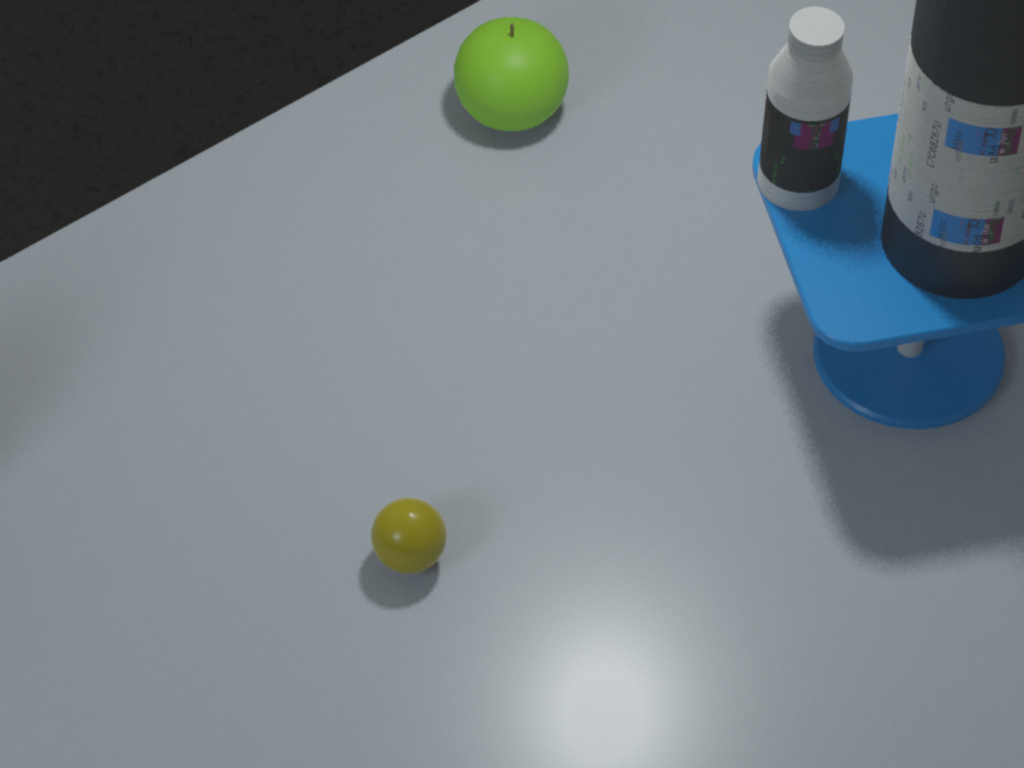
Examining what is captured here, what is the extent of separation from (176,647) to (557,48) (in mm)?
471

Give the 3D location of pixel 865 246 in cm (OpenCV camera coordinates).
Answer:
(20.0, -7.8, 184.7)

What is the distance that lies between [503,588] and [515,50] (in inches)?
14.46

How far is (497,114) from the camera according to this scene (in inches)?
80.14

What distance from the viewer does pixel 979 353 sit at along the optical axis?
6.404ft

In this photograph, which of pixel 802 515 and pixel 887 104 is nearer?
pixel 802 515

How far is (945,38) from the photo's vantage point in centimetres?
168.3

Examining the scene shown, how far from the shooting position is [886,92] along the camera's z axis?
2098 millimetres

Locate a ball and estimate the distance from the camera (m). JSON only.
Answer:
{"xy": [408, 535], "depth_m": 1.824}

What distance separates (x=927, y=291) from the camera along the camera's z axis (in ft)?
5.991

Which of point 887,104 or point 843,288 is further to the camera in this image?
point 887,104

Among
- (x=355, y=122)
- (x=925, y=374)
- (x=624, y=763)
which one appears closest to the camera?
(x=624, y=763)

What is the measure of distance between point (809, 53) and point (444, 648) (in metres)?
0.386

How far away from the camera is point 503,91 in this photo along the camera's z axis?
202.4cm

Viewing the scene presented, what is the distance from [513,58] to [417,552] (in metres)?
0.359

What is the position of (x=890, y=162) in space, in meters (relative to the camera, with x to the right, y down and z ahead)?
(0.219, -0.128, 1.888)

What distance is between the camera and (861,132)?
1.902 metres

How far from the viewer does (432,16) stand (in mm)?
3405
